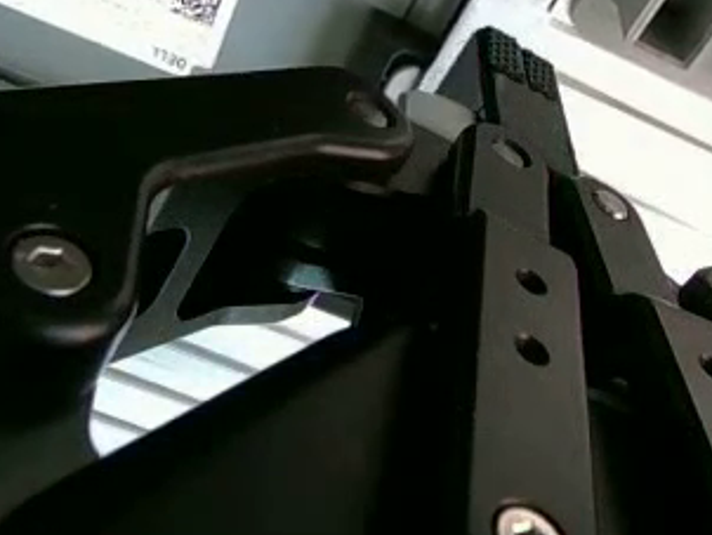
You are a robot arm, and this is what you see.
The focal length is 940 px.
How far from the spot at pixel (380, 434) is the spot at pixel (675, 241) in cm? 38.2 cm.
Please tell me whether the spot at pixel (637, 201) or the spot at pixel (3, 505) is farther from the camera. The spot at pixel (637, 201).
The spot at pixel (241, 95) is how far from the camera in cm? 10.5 cm.
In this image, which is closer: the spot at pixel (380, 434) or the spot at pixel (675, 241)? The spot at pixel (380, 434).
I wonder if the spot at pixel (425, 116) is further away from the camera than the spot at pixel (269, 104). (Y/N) Y.
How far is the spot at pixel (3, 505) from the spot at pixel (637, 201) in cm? 38.4 cm.
